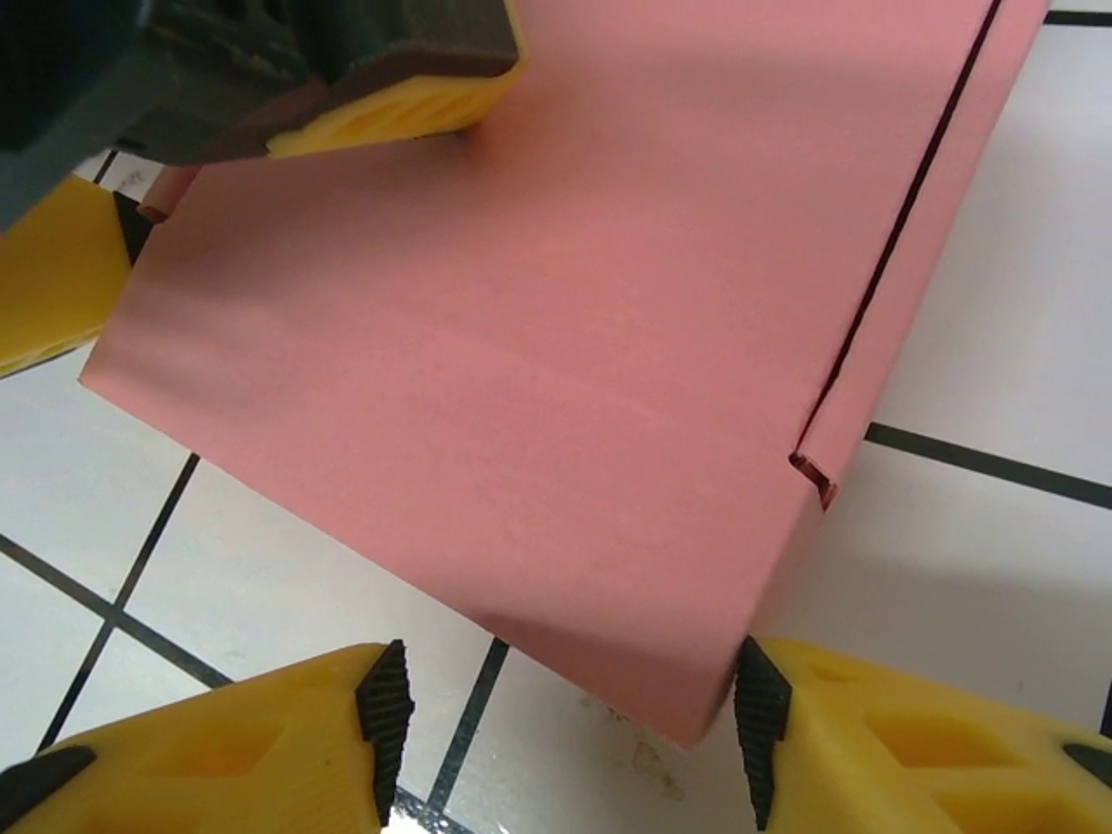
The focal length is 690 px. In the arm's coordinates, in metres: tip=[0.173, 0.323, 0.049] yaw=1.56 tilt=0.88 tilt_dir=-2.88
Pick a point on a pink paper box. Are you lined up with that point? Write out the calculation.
Pink paper box: pixel (558, 357)
Going straight down, the gripper lands at: (573, 677)
Error right in the picture ~ 0.000 m
Error up in the picture ~ 0.047 m
Picture right, in the arm's axes = (cos(yaw), sin(yaw)) = (cos(1.56), sin(1.56)) = (0.011, 1.000)
Picture up, in the arm's axes = (-sin(yaw), cos(yaw)) = (-1.000, 0.011)
Move = error right * picture right + error up * picture up = 0.000 * (0.011, 1.000) + 0.047 * (-1.000, 0.011) = (-0.047, 0.001) m
Target = tip + move = (0.173, 0.323) + (-0.047, 0.001) = (0.126, 0.324) m
Length of the move = sqrt((-0.047)**2 + 0.001**2) = 0.047 m
Lined up (within 0.02 m)? 0.047 >= 0.02, so no
